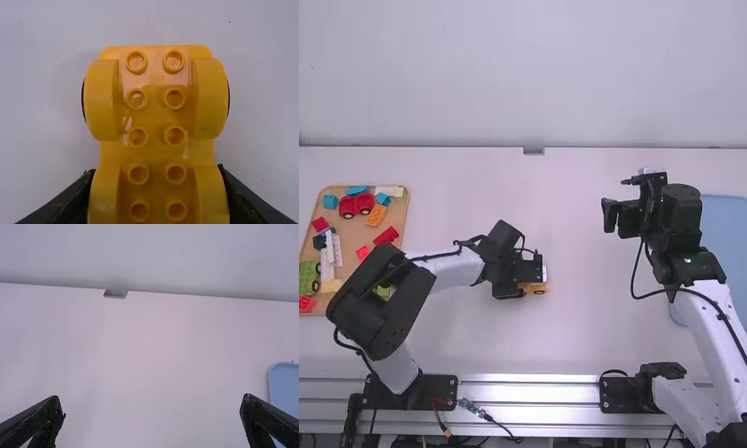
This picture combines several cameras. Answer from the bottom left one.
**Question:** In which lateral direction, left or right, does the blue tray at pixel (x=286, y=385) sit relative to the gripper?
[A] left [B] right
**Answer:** B

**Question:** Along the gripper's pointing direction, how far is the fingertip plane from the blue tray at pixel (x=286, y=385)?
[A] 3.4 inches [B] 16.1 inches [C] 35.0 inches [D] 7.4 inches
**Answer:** D

